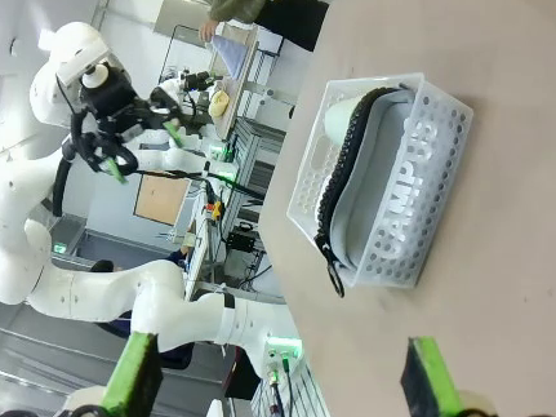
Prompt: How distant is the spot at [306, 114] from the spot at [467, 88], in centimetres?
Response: I get 57.3 cm.

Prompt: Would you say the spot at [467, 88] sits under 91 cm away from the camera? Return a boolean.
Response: true

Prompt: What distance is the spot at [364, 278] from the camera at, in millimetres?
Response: The depth is 438 mm.

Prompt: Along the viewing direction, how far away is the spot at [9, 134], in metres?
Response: Roughly 3.201 m.

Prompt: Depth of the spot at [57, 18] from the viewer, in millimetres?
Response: Roughly 3452 mm from the viewpoint.

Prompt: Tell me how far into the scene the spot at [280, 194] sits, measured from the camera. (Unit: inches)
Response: The camera is 40.5 in from the spot at [280, 194].

